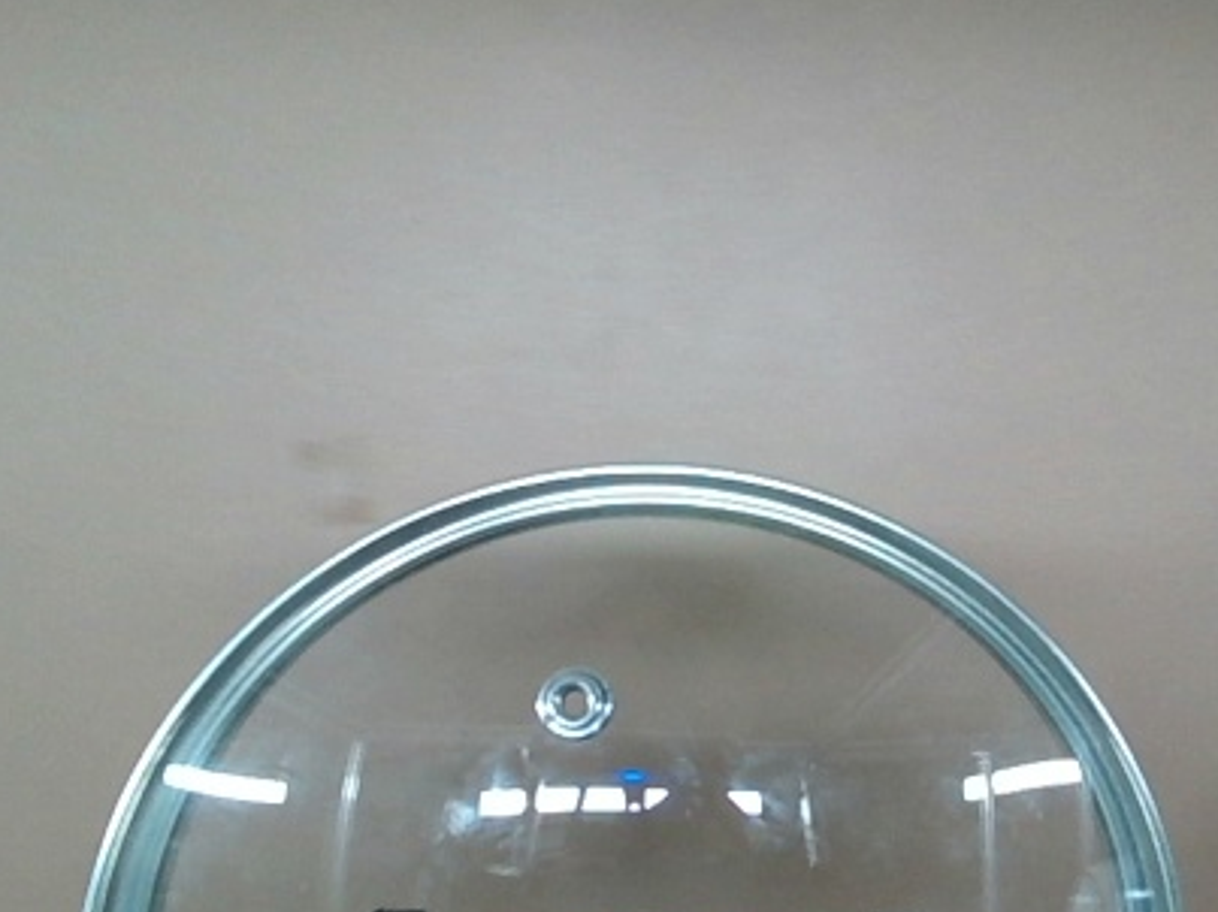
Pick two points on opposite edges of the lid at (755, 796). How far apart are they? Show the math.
Actual size ~ 16.1 cm
Endpoints: (124, 789), (1151, 801)
Size in pixels = sqrt((1151 - 124)**2 + (801 - 789)**2) = 1027 px
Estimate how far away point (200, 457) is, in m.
0.388
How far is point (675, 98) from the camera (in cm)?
38.4
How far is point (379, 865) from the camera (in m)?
0.379
